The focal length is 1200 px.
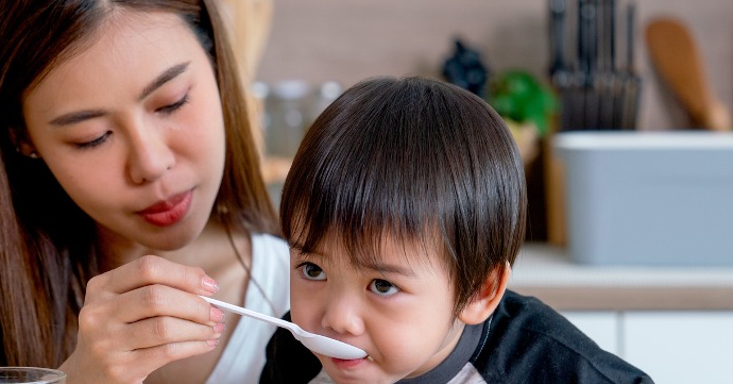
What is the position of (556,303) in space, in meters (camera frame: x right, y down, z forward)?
(0.29, 0.17, 1.86)

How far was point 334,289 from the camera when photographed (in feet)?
3.17

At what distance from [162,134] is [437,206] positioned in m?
0.32

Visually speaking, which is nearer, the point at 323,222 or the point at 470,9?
the point at 323,222

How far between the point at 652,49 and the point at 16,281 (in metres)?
1.57

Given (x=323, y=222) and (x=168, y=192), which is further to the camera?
(x=168, y=192)

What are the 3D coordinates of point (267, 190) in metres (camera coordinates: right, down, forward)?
(-0.12, 0.00, 1.42)

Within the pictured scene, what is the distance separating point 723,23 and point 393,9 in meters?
0.67

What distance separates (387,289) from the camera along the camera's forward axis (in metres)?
0.98

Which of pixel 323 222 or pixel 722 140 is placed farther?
pixel 722 140

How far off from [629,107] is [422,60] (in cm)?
43

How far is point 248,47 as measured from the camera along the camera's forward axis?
230 centimetres

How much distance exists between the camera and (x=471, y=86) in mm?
2312

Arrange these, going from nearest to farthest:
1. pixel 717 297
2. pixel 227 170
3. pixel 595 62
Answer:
pixel 227 170, pixel 717 297, pixel 595 62

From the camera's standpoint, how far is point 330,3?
2.49 metres

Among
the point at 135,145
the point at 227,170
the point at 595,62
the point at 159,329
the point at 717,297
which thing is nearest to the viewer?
the point at 159,329

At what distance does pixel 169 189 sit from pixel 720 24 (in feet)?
5.25

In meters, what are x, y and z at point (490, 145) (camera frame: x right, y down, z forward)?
(0.11, -0.04, 1.02)

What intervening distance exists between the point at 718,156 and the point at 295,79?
91 cm

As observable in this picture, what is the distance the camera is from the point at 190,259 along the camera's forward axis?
1398 millimetres

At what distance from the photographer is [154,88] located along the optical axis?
114 cm

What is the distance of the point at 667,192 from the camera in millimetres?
2016

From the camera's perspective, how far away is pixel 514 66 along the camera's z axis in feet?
8.10
